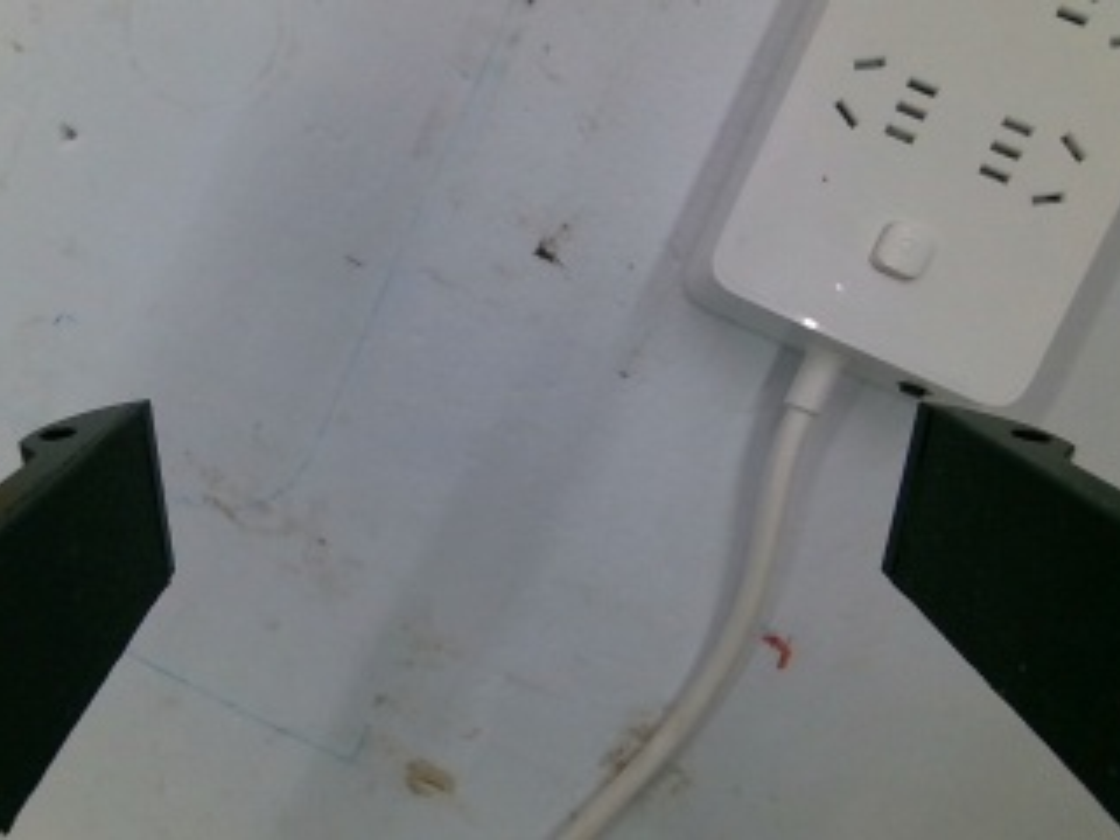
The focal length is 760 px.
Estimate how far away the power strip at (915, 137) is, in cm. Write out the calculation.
Physical size ≈ 8.9 cm
Edge pixels: (780, 79), (1111, 222)
Apparent size = √((1111 − 780)² + (222 − 79)²) = 361 px
Depth = focal length × physical size ÷ apparent size = 760 × 8.9 ÷ 361 = 18.7 cm
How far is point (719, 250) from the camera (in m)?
0.195
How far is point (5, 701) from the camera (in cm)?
6.7
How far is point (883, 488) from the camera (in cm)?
22.0
